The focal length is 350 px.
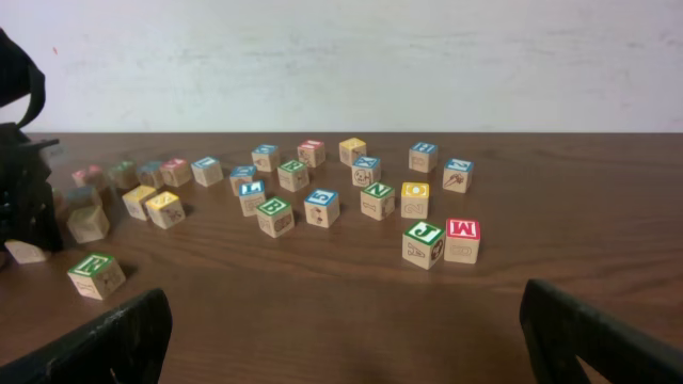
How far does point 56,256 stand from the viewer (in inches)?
15.43

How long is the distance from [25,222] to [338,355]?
1.116ft

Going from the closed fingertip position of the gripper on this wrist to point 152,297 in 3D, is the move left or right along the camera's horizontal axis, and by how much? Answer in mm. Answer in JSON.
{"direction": "left", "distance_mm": 47}

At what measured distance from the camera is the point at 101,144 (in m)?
0.680

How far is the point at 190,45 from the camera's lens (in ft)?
1.978

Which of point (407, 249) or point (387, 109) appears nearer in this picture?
point (407, 249)

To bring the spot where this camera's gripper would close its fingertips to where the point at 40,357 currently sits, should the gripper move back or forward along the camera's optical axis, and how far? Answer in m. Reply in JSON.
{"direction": "back", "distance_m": 0.032}

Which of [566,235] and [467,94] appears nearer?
[566,235]

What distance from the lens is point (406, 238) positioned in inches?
12.99

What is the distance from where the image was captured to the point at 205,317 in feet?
0.991

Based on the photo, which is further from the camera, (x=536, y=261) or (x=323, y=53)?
(x=323, y=53)

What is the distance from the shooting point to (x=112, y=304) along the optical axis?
32.2cm

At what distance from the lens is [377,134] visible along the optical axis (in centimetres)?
60.8

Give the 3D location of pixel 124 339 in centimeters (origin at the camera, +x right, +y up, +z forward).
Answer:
(-4.6, -3.2, 7.3)

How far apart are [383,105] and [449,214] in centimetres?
26.9

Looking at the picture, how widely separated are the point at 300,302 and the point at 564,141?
0.479 meters

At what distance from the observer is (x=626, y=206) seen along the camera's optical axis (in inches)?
15.23

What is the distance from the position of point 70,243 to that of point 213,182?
18.3cm

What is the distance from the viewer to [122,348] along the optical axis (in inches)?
2.86

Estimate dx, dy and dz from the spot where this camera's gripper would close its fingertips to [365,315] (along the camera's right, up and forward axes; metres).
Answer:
(0.023, -0.070, 0.197)

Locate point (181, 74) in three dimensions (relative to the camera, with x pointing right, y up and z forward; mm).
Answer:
(-287, 214, 634)

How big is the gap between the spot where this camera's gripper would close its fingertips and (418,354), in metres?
0.195

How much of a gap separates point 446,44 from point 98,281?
0.539 metres

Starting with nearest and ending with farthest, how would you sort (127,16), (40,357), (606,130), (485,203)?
(40,357)
(485,203)
(606,130)
(127,16)

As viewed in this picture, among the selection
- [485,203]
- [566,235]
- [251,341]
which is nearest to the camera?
[251,341]

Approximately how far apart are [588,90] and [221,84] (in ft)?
1.995

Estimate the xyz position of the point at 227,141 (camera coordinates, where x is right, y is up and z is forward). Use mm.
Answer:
(-203, 90, 637)
